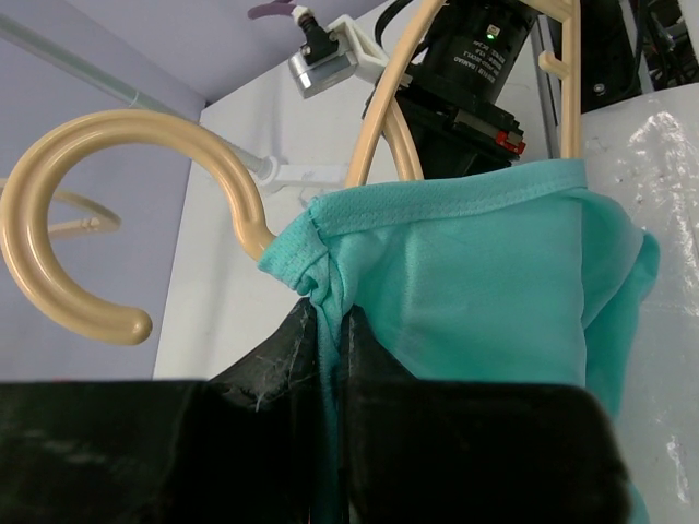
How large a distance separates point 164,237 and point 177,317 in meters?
0.17

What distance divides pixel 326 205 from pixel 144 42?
93.5 cm

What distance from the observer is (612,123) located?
433 mm

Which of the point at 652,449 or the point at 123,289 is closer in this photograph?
the point at 652,449

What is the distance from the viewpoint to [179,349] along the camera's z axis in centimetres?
75.3

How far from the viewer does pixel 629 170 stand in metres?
0.41

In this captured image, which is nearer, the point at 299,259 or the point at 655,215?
the point at 299,259

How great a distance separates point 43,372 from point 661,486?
2.548 ft

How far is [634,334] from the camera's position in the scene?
362 mm

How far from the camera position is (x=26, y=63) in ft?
2.31

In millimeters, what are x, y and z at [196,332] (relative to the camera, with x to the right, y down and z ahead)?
(-266, 115, 741)

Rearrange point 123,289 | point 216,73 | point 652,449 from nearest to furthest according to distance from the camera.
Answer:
1. point 652,449
2. point 123,289
3. point 216,73

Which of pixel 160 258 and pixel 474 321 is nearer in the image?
pixel 474 321

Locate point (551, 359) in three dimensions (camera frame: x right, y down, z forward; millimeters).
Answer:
(82, 38, 173)

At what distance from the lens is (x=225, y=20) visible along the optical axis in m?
0.81

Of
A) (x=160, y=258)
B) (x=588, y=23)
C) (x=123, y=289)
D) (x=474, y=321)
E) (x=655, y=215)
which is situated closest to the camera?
(x=474, y=321)

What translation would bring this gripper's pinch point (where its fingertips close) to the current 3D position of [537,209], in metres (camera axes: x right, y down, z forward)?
(0.081, -0.039, 0.020)

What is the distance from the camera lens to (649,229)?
15.18 inches

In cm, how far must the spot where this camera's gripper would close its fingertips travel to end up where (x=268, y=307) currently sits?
51.9

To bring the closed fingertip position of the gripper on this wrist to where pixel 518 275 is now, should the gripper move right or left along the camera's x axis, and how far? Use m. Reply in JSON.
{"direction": "right", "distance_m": 0.071}

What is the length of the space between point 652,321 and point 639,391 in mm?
61

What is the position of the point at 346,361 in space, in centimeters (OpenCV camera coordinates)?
(-0.1, 2.1, 9.5)

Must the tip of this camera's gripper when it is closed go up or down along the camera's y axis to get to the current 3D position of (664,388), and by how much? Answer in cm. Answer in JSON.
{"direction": "down", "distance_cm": 8.3}

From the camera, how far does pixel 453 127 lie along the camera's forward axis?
261mm

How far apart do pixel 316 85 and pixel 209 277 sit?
555 mm

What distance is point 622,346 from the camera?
0.35m
